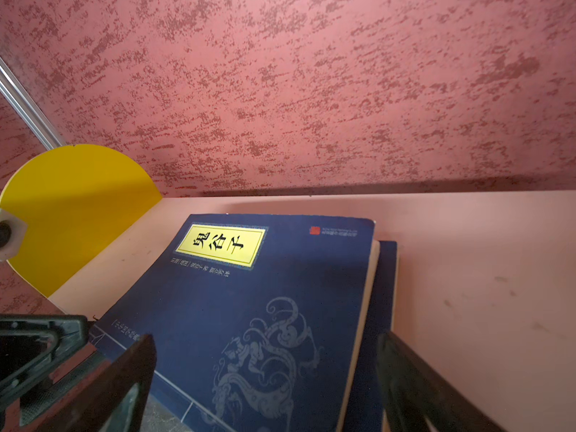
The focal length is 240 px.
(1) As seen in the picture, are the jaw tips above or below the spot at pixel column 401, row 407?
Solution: The jaw tips appear above the spot at pixel column 401, row 407 in the picture.
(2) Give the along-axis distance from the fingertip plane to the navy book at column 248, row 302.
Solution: 53 mm.
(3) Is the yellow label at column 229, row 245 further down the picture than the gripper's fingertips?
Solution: No.
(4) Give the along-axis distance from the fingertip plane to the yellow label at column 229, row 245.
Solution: 105 mm.
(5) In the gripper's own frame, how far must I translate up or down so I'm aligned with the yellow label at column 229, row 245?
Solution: The gripper's vertical error to the yellow label at column 229, row 245, expressed in its own frame, is 25 mm down.
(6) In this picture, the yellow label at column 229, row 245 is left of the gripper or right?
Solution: From what I can see, left.
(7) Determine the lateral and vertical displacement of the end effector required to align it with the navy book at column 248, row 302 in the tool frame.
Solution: To line the gripper up with the navy book at column 248, row 302 in its own frame, it should move 10 mm left and 30 mm down.
